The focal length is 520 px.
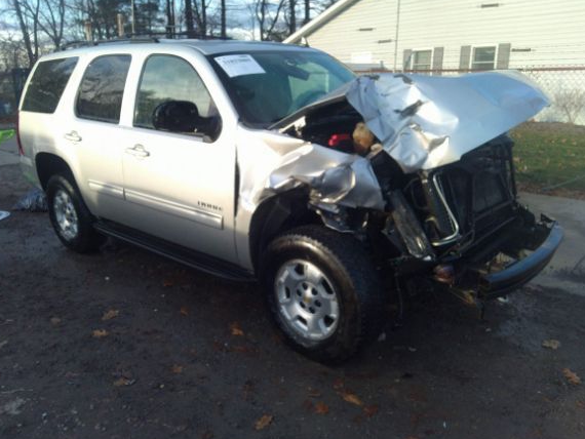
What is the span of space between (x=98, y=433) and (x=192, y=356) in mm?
844

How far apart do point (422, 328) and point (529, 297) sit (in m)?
1.10

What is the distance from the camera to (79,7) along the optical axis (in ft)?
113

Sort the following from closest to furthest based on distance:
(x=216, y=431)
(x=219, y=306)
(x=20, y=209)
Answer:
1. (x=216, y=431)
2. (x=219, y=306)
3. (x=20, y=209)

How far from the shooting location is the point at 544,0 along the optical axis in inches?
637

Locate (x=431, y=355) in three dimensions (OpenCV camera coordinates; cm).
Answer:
(92, 90, 349)

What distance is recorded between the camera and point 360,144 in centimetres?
316

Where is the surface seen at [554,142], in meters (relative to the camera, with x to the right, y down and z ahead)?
(5.98, -1.77, 12.07)

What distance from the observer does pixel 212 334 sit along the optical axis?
3.75m

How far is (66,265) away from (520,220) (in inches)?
163

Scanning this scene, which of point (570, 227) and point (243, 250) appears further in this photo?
point (570, 227)

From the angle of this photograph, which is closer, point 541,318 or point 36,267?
point 541,318

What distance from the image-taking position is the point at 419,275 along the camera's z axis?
3086 millimetres

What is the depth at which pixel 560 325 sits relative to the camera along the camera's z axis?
3875mm

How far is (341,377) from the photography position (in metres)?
3.21

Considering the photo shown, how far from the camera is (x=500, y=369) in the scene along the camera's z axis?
333 centimetres

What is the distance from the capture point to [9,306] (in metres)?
4.25

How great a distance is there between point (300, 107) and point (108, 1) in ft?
117

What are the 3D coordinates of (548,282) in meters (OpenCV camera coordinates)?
(2.22, 0.55, 4.57)

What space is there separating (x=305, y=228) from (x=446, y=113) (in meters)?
1.06

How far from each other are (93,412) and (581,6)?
17.5 m

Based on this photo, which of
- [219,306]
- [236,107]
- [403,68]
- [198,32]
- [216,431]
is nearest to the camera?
[216,431]

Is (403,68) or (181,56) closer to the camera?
(181,56)
